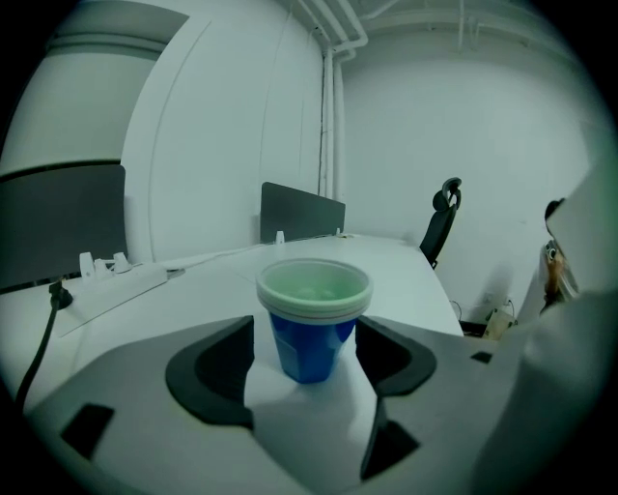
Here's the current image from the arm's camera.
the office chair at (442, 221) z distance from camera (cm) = 53.3
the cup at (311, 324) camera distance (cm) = 6.2
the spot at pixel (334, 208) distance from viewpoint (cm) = 99.5
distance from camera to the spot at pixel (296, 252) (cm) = 49.8
